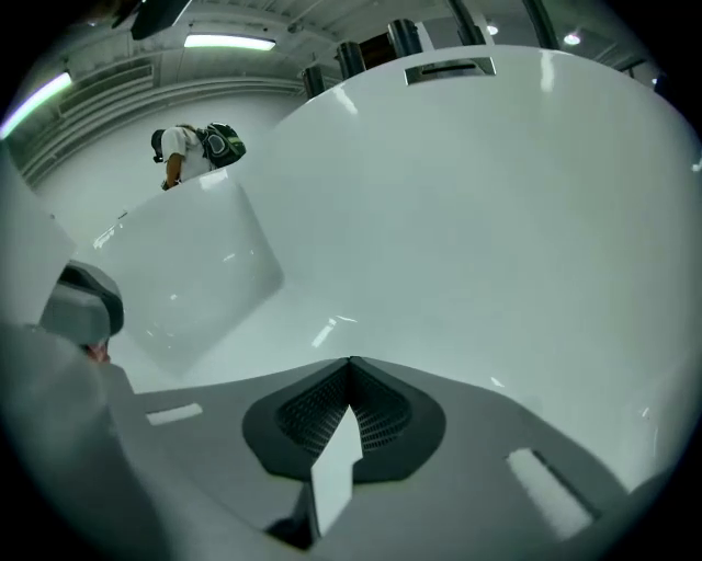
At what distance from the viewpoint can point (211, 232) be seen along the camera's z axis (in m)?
0.47

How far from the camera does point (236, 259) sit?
1.668 ft

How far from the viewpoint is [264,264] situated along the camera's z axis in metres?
0.54

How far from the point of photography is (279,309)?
50.6 cm

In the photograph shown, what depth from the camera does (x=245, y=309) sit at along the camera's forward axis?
0.48 m

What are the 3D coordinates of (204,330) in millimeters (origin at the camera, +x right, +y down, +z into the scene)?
(-457, 165, 412)

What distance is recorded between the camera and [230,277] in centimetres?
49.1

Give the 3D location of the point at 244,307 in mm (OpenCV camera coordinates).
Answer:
(-344, 95, 484)

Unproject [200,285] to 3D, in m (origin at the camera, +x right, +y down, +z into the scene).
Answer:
(-0.486, 0.023, 0.432)

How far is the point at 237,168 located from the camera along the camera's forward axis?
0.48 metres

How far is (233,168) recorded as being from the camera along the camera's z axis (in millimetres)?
482

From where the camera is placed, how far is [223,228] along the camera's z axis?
49.3 centimetres
